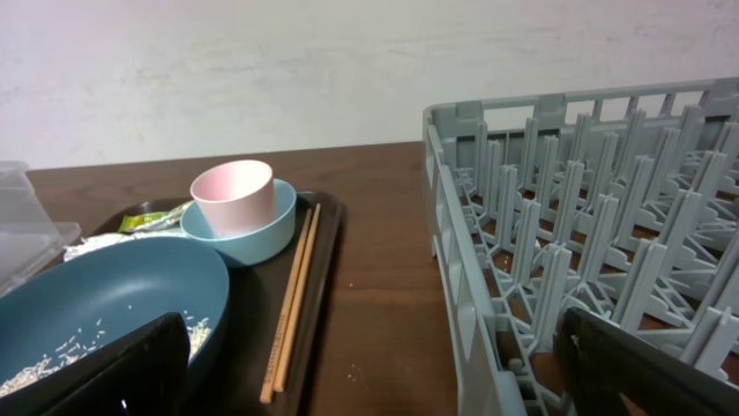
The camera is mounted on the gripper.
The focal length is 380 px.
### Please say which way the light blue bowl at (245, 250) must be moved horizontally for it to be centred in this photo.
Right.

### left or right: which way should the blue plate at (159, 276) move to be centred horizontally in the shot?
Right.

### is the pale pink cup more than 100 mm across
Reply YES or NO.
NO.

### Say right or left: which way should the brown tray at (226, 394) move to be centred horizontally in this photo?
Right.

### Which vertical direction in the frame gets the light blue bowl at (245, 250) over to the brown tray at (226, 394)?
Down.

